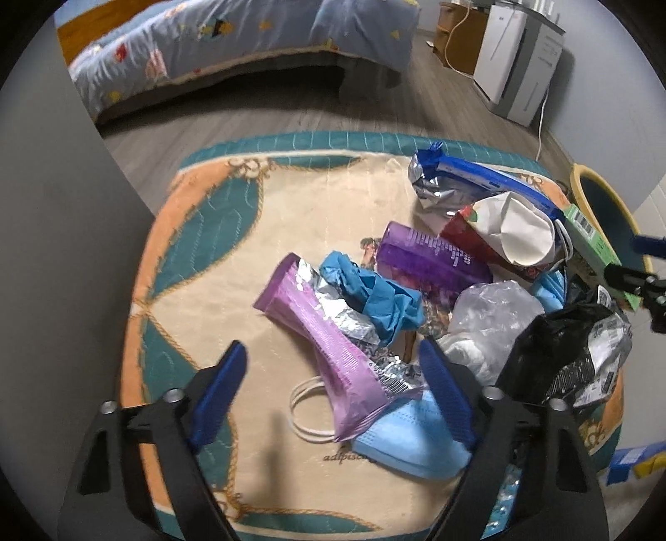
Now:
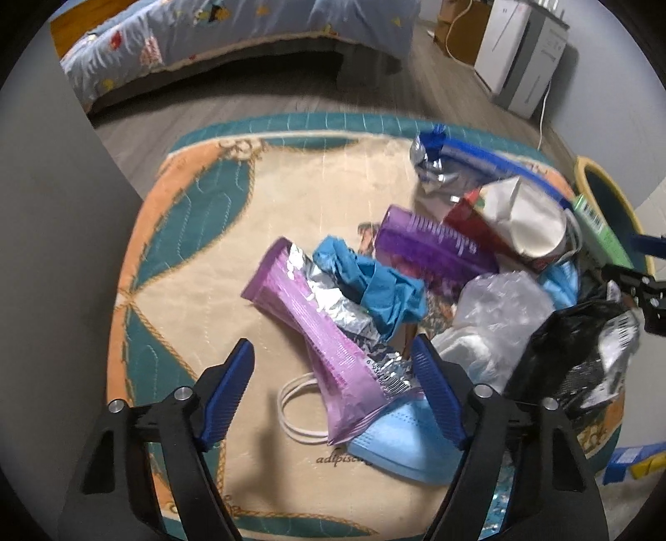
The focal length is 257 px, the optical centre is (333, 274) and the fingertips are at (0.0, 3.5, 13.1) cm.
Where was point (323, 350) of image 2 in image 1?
[330, 354]
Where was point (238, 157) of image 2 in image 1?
[247, 175]
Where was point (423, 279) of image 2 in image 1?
[421, 290]
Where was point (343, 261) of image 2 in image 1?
[347, 274]
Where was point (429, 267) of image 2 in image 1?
[427, 278]
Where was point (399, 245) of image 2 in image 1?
[399, 258]
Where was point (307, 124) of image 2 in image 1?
[312, 143]
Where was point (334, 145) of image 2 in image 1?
[337, 163]
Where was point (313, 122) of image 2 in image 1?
[317, 141]
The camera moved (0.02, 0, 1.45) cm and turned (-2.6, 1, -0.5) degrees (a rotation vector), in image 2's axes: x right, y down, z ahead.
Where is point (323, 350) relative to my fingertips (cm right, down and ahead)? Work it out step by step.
Same point in image 1: (330, 354)
Lens distortion: small
With the camera's turn undone = (330, 354) rotated by (2.6, -1, 0.5) degrees = (325, 341)
Parallax in y = 341 - 350 = -9 px, too small to triangulate
Estimated depth ~ 11.2 cm
Right of the camera = (x - centre x) * depth / focal length = (323 - 333) * 11.2 / 257 = -0.4 cm
Down from the camera = (y - centre y) * depth / focal length = (350 - 274) * 11.2 / 257 = 3.3 cm
From the fingertips = (right, down, depth) - fingertips = (-0.4, 3.3, 11.2) - (0.0, 3.5, 13.1) = (-0.4, -0.2, -1.9) cm
Is that point where the fingertips would close? yes
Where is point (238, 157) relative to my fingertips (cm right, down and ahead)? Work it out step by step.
Same point in image 1: (247, 175)
Lens distortion: too large to triangulate
Estimated depth ~ 20.6 cm
Right of the camera ~ -8.7 cm
Down from the camera ~ -10.8 cm
From the fingertips = (right, down, depth) - fingertips = (-8.7, -10.8, 20.6) - (0.0, 3.5, 13.1) = (-8.7, -14.3, 7.5) cm
Is that point where the fingertips would close? no
